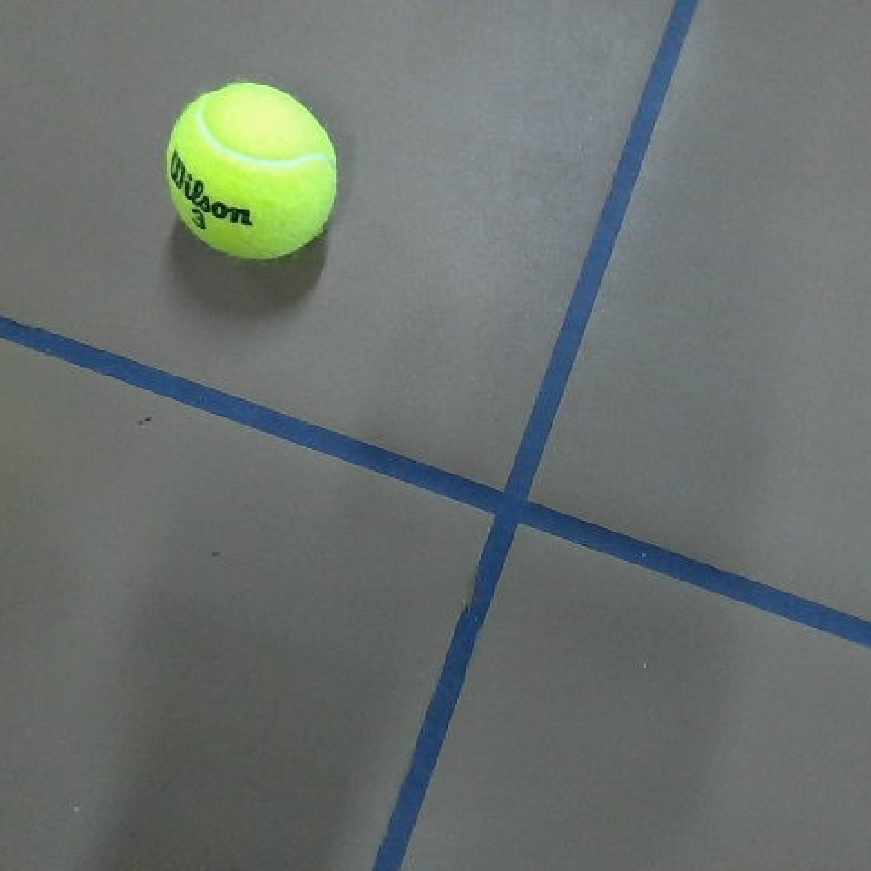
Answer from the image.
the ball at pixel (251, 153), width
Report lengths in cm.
approx. 6.4 cm
